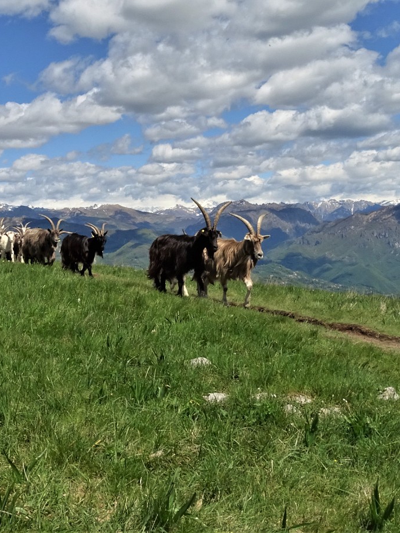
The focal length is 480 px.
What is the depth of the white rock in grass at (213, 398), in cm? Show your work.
Edge pixels: (203, 397), (227, 396)
True size ≈ 31.0 cm
Size in pixels = √((227 − 203)² + (397 − 396)²) = 24 px
Distance = focal length × true size ÷ size in pixels = 480 × 31.0 ÷ 24 = 620.0 cm
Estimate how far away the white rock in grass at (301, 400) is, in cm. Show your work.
Edge pixels: (289, 395), (311, 402)
True size ≈ 31.1 cm
Size in pixels = √((311 − 289)² + (402 − 395)²) = 23 px
Distance = focal length × true size ÷ size in pixels = 480 × 31.1 ÷ 23 = 649.0 cm
